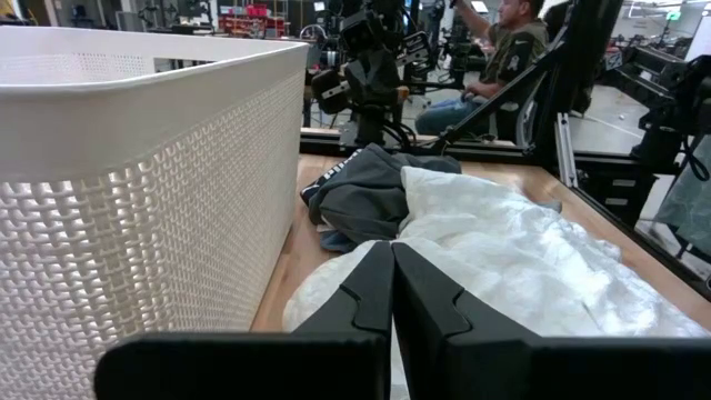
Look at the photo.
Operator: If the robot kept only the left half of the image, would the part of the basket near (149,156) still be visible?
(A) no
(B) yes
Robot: (B)
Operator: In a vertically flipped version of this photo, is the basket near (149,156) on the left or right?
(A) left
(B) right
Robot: (A)
